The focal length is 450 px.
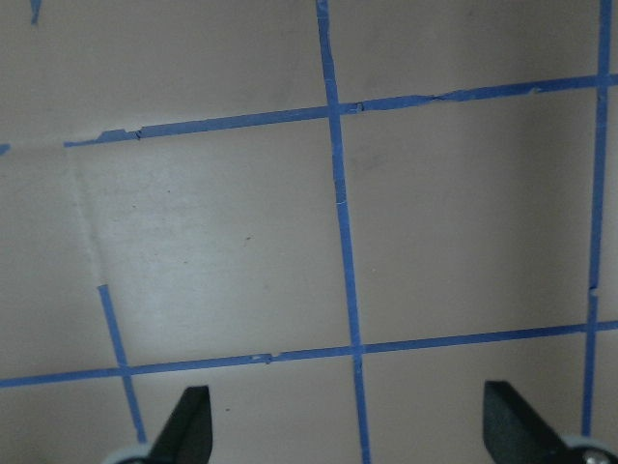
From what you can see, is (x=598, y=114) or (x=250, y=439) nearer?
(x=598, y=114)

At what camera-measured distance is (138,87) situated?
398 mm

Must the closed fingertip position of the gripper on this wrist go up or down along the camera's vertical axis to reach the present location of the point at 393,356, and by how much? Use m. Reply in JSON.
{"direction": "down", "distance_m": 0.070}

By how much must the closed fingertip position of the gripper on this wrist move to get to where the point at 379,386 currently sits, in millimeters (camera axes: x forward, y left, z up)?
(318, -62, -105)

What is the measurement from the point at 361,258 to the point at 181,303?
18.8cm

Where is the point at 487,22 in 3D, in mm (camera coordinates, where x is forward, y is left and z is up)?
(379, -150, 179)

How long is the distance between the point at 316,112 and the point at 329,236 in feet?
0.38

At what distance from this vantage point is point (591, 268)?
440mm

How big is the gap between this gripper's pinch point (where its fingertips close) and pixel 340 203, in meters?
0.28

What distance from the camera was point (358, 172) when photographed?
41.7 centimetres

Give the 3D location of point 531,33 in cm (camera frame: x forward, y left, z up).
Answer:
(38.1, -18.9, 17.1)

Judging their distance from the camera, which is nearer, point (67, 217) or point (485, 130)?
point (485, 130)

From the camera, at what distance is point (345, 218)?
429 millimetres

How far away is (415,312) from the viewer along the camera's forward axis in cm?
45.5

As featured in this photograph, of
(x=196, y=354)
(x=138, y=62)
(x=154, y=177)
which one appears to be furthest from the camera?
(x=196, y=354)

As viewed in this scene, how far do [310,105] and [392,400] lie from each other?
31.8 centimetres

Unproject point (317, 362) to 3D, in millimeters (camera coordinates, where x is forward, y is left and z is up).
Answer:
(471, -7, -135)

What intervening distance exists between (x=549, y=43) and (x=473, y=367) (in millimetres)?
319

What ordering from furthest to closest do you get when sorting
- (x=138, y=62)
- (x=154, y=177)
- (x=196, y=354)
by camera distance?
(x=196, y=354), (x=154, y=177), (x=138, y=62)

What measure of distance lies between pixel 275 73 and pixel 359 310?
241 mm

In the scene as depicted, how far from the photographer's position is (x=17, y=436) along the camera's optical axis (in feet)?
1.64

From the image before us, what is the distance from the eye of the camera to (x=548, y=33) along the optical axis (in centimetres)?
38.1

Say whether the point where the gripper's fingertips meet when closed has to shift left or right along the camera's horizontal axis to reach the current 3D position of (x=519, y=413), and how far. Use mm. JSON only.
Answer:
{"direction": "right", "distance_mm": 44}

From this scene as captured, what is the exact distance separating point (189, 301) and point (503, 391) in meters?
0.37

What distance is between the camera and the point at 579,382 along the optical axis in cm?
47.6

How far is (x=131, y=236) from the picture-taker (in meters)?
0.44
